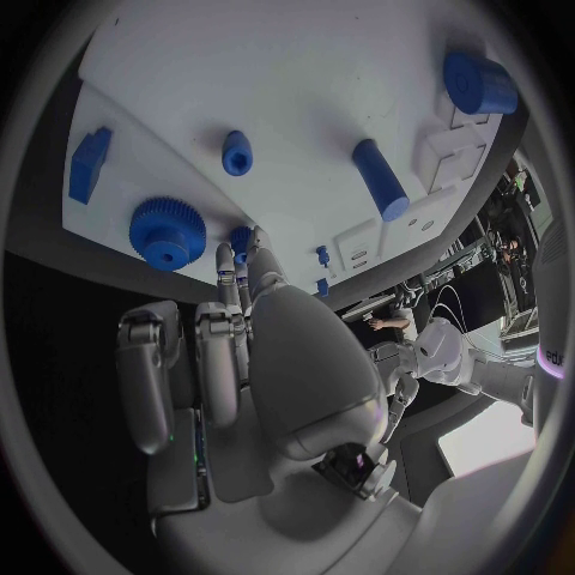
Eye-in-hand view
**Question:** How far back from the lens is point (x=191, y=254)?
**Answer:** It's about 11.9 cm away.

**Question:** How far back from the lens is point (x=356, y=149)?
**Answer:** It's about 7.4 cm away.

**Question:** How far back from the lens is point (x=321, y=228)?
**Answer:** It's about 15.8 cm away.

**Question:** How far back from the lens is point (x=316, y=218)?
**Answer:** It's about 14.2 cm away.

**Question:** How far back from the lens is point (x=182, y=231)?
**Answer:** It's about 9.8 cm away.

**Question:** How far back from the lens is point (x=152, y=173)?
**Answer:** It's about 6.6 cm away.

